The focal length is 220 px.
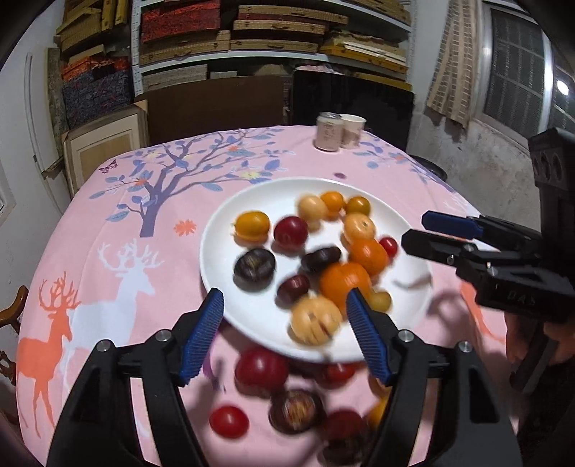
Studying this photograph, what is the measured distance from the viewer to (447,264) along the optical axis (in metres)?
0.108

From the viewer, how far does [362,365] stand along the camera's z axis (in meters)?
0.165

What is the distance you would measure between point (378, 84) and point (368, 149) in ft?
3.582

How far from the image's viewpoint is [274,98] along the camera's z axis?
1.146 meters

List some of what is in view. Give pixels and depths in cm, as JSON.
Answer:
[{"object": "dark red plum", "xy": [293, 287], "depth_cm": 18.5}, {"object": "red tomato", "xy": [228, 420], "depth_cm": 10.9}, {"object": "white plate", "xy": [223, 230], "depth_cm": 24.6}]

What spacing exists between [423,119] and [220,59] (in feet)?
4.956

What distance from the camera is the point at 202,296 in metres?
0.208

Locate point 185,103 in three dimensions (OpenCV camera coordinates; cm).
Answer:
(-56.4, -76.2, 100.4)

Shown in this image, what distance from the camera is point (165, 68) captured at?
0.858m

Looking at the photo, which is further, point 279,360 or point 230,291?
point 230,291

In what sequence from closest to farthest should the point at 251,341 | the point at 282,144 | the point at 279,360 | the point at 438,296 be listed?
the point at 279,360
the point at 251,341
the point at 438,296
the point at 282,144

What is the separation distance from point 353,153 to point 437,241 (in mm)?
455

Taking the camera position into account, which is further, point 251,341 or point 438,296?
point 438,296

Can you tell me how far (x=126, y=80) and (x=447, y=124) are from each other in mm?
2145

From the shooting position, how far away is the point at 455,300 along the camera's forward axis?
0.202 metres

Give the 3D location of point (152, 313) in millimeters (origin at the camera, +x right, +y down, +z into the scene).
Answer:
(-132, 77, 184)

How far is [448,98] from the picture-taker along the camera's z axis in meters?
0.938

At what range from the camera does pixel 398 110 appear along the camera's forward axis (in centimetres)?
130.7
